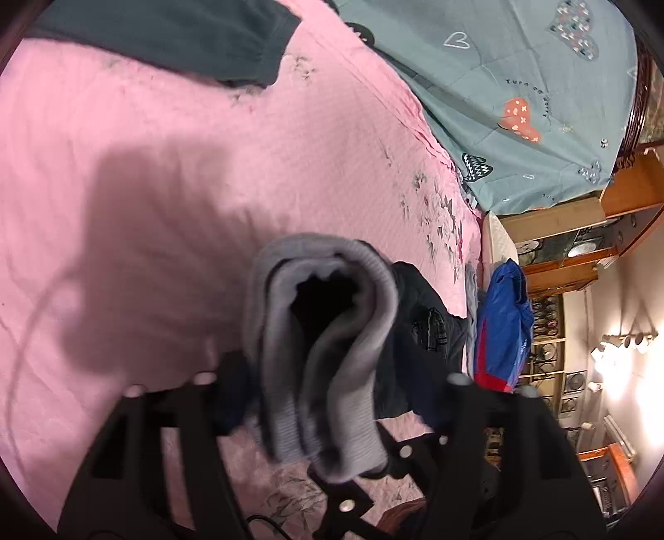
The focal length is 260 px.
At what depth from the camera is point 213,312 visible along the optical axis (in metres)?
0.142

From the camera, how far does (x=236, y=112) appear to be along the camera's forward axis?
0.169 metres

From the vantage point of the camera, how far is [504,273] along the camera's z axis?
0.736 metres

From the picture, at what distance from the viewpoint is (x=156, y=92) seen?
4.49 inches

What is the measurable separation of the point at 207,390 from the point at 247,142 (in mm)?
177

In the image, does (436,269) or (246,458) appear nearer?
(246,458)

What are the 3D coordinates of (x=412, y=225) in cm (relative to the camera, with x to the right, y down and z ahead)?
(12.9, -6.5, 38.5)

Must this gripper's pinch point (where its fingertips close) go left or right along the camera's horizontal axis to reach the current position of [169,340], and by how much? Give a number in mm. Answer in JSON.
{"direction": "left", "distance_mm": 89}

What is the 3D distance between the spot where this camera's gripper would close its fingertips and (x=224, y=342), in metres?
0.068

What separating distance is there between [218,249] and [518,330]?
901 millimetres

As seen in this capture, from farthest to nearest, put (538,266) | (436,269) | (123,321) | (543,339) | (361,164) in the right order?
(543,339)
(538,266)
(436,269)
(361,164)
(123,321)

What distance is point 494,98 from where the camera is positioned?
0.373 m

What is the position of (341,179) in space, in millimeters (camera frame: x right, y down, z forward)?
(12, -93, 261)

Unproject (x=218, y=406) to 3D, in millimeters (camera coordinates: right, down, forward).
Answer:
(-35, 44, 66)

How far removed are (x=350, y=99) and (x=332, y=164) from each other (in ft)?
0.407

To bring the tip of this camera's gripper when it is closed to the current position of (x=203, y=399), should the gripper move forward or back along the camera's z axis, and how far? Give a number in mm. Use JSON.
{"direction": "back", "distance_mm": 69}

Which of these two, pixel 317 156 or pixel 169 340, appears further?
pixel 317 156

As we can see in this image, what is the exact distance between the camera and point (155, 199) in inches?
4.78

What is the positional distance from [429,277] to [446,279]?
0.367 ft

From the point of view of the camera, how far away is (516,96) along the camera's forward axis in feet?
1.175

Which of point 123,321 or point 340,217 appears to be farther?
point 340,217

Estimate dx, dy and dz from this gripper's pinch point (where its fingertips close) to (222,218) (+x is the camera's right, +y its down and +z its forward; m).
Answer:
(-0.071, -0.067, 0.026)

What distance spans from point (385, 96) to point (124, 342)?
1.533 feet

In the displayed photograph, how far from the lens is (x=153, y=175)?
120mm

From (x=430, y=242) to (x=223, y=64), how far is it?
415mm

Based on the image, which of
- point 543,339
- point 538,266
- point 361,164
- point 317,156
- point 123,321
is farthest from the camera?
point 543,339

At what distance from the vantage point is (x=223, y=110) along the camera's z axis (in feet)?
0.524
